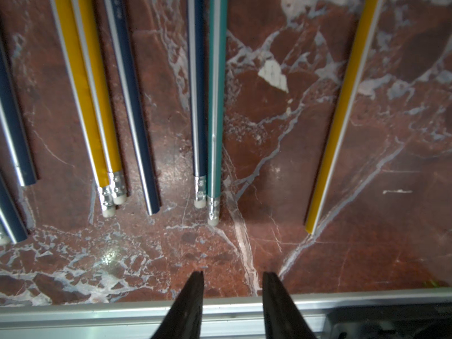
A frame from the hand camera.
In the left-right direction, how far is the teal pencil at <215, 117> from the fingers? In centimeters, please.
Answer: Left 0.9 centimetres.
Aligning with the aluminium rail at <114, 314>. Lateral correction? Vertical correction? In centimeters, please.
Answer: Left 9.8 centimetres, down 8.2 centimetres.
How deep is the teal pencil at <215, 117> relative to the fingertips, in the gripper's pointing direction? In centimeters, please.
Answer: Around 3.2 centimetres.
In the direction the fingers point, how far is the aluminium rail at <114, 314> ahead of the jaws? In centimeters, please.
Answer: Around 2.8 centimetres.
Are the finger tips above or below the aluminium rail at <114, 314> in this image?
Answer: Above.
